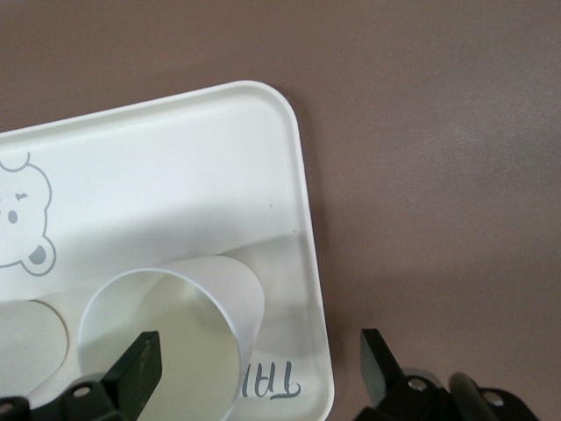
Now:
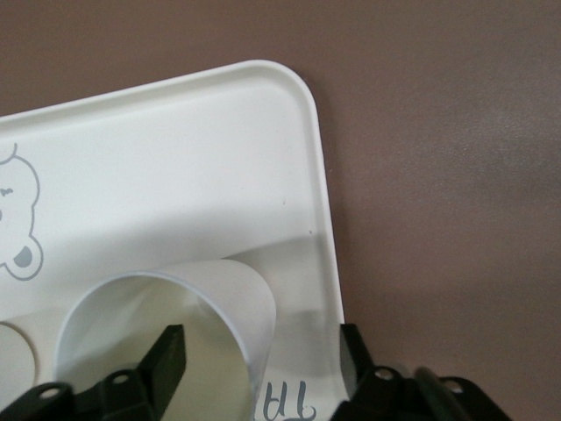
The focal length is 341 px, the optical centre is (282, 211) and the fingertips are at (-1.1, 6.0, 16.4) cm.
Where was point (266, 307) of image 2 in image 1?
[255, 298]
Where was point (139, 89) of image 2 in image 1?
[139, 106]
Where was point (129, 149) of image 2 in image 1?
[131, 158]
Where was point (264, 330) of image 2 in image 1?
[254, 319]
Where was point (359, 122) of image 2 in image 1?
[336, 134]
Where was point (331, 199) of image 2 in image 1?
[312, 202]
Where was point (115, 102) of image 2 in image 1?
[117, 116]
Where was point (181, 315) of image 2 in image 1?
[183, 303]
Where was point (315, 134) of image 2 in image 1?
[296, 146]
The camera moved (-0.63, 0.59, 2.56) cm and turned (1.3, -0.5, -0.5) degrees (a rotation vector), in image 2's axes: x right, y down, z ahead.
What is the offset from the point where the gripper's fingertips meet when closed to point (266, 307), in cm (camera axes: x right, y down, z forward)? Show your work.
Match in image 1: (255, 298)
Lens distortion: small, but the parallax is too slight for a reliable depth
Depth: about 16.7 cm
Right of the camera = (x - centre x) * depth / focal length = (266 - 282) * 16.7 / 341 = -0.8 cm
Down from the camera = (y - centre y) * depth / focal length = (307 - 211) * 16.7 / 341 = 4.7 cm
From the fingertips = (right, down, depth) - fingertips = (-0.8, 4.7, 16.7) - (-1.1, 6.0, 16.4) = (0.3, -1.3, 0.3) cm
Between the fingers? maybe
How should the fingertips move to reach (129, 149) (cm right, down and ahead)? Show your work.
Match in image 1: (131, 158)
Lens distortion: small
Without the rotation = (131, 158) rotated by (-1.3, 0.5, 0.5) degrees = (135, 165)
Parallax in y = 165 - 149 = 16 px
Pixels from centre = 165 - 211 = -46 px
Depth = (focal length * move down - pixels from centre * move ahead) / parallax = (341 * 0.59 - (-46) * 2.56) / 16 = (201.19 - (-117.76)) / 16 = 318.95 / 16 = 19.9 cm
Right of the camera = (x - centre x) * depth / focal length = (129 - 282) * 19.9 / 341 = -8.9 cm
Down from the camera = (y - centre y) * depth / focal length = (149 - 211) * 19.9 / 341 = -3.6 cm
From the fingertips = (right, down, depth) - fingertips = (-8.9, -3.6, 19.9) - (-1.1, 6.0, 16.4) = (-7.8, -9.6, 3.5) cm
Between the fingers? no
